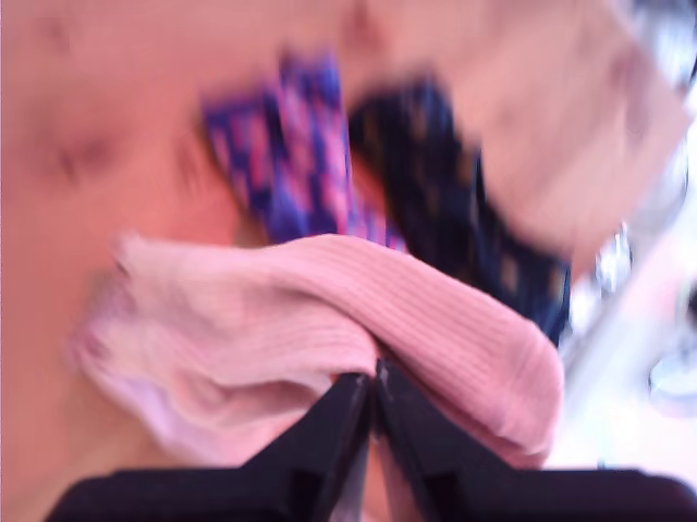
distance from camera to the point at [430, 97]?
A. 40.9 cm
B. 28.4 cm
A.
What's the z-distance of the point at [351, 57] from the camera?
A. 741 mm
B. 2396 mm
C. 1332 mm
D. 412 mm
D.
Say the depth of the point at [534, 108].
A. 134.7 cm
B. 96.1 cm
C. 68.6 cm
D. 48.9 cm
D.
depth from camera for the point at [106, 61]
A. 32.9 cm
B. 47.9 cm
A.
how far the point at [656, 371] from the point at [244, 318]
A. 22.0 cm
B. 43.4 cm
B.
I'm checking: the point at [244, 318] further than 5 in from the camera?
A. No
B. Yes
B.
